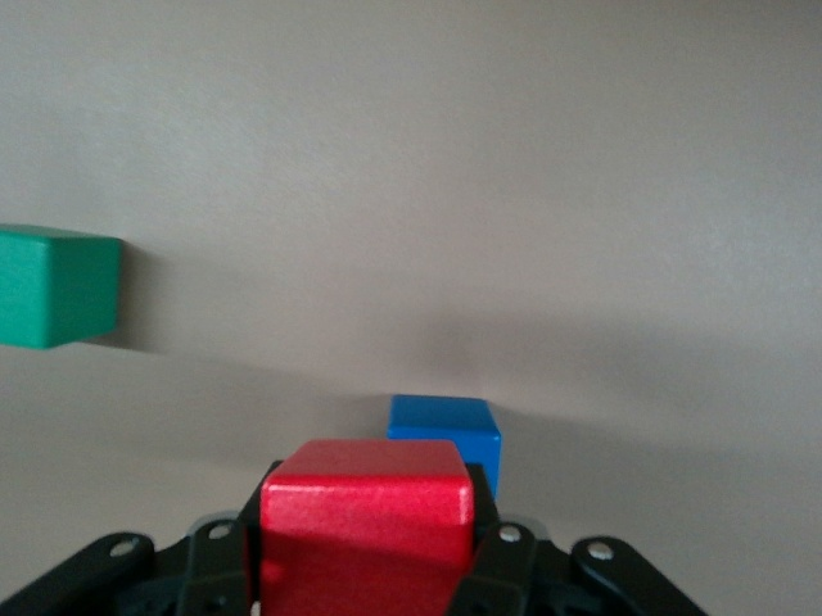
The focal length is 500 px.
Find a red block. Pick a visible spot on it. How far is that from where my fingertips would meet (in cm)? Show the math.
Where the fingertips would meet: at (381, 490), depth ≈ 16.4 cm
Red block: at (366, 520), depth ≈ 12.2 cm
Ahead = object depth − fingertip depth = 12.2 − 16.4 = -4.2 cm
Right of the fingertips ≈ -0.1 cm
Down from the fingertips ≈ -0.8 cm
Straight-line distance = √(ahead² + right² + down²) = √((-4.2)² + (-0.1)² + (-0.8)²) = 4.3 cm
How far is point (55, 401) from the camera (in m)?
0.263
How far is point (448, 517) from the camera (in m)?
0.121
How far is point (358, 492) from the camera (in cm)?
12.1
